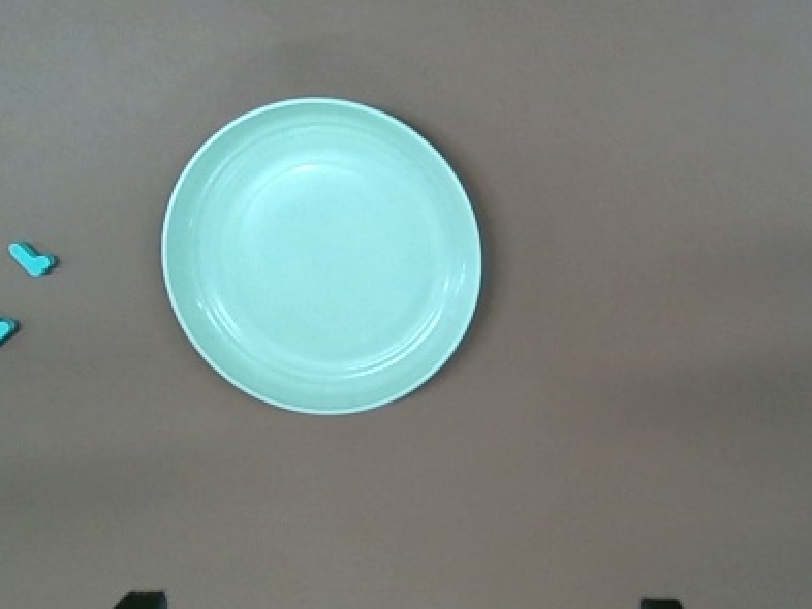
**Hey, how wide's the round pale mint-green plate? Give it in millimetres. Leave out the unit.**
197

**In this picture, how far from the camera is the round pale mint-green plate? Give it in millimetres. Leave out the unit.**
516

